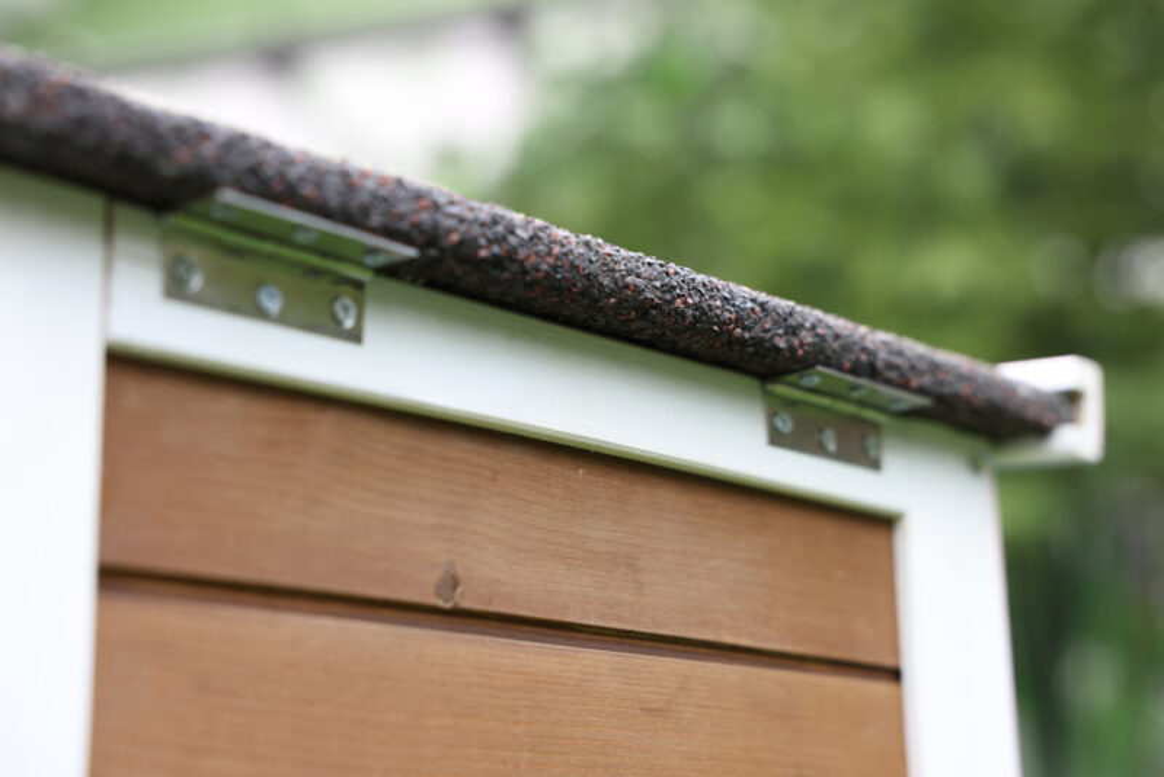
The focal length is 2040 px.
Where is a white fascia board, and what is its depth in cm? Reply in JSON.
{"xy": [1064, 434], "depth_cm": 89.4}
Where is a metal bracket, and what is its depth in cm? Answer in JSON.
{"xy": [272, 262], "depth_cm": 61.4}
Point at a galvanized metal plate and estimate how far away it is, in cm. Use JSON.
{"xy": [299, 229], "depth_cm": 60.3}
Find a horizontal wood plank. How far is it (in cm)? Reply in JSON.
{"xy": [473, 523], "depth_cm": 66.4}
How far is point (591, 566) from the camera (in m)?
0.706
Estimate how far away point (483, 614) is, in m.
0.664
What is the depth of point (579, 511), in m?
0.708
